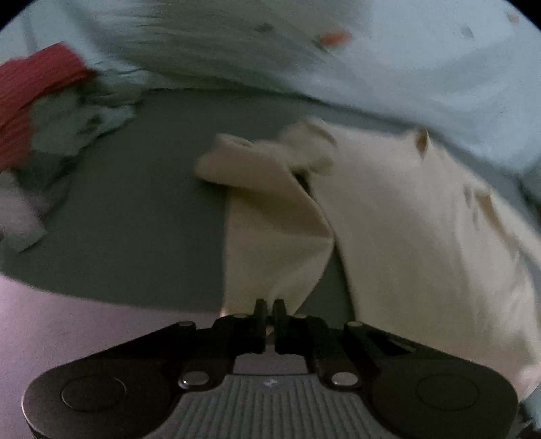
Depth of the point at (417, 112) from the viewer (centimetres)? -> Estimated at 42.4 centimetres.
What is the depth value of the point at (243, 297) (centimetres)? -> The depth is 20.6 centimetres.
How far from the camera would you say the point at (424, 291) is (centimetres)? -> Its depth is about 23.4 centimetres.
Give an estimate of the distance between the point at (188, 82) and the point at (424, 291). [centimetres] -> I get 56.6 centimetres.
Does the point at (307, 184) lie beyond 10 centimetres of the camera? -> Yes
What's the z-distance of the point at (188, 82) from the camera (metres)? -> I'd estimate 0.438 metres.
